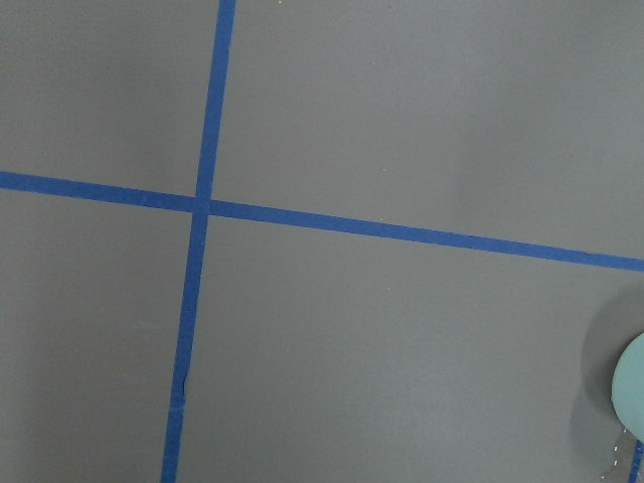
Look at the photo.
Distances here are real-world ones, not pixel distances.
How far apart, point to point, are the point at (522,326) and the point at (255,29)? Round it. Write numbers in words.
Twenty-nine centimetres.
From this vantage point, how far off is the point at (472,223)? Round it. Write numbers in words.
Thirty-five centimetres.
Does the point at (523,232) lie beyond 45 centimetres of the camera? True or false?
False.
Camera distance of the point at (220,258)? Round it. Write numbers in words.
Thirty-one centimetres.
